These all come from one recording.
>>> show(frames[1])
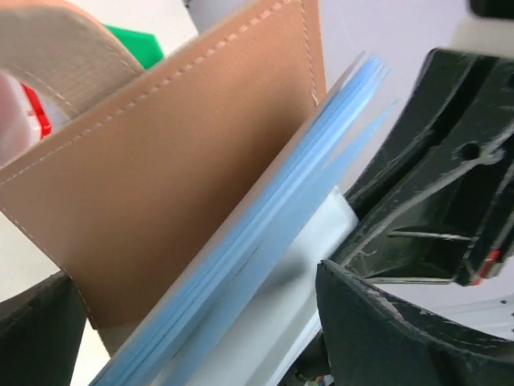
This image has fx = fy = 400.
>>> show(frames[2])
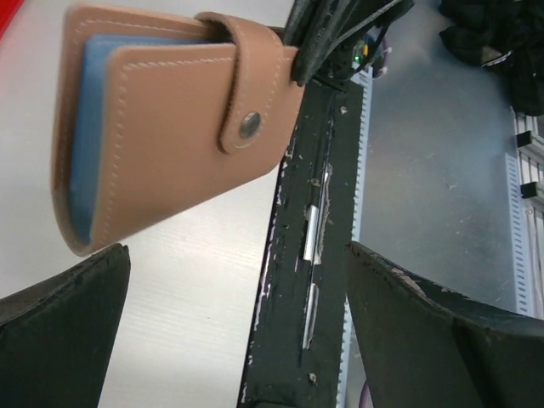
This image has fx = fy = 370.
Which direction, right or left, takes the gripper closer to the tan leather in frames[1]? Left
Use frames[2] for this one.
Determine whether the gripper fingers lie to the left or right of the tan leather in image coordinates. Right
